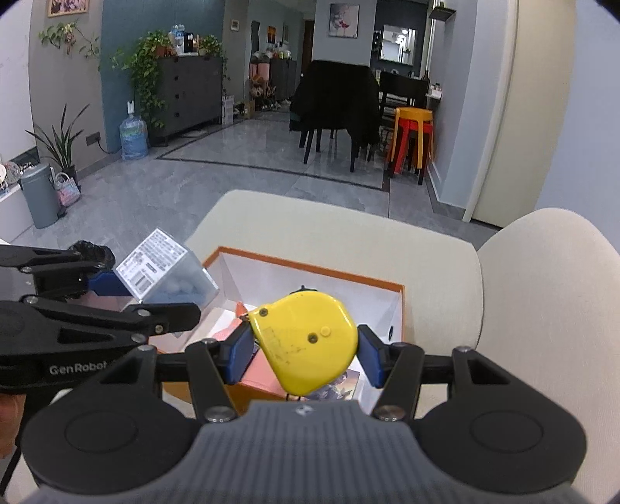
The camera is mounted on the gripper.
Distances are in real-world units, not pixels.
distance from the spot at (122, 150) to the spot at (84, 209) is roughly 0.99 meters
In this image, the depth of the spot at (122, 150) is roughly 2.12 meters.
The distance between the lens and the spot at (312, 90) is 1.81 meters.
Measured from the camera, the spot at (242, 194) is 0.65 meters away.
Checking the spot at (300, 298) against the spot at (183, 182), the farther from the camera turns out to be the spot at (183, 182).
The 3D distance between the spot at (183, 182) and the spot at (435, 214) comes to 1.71 meters.
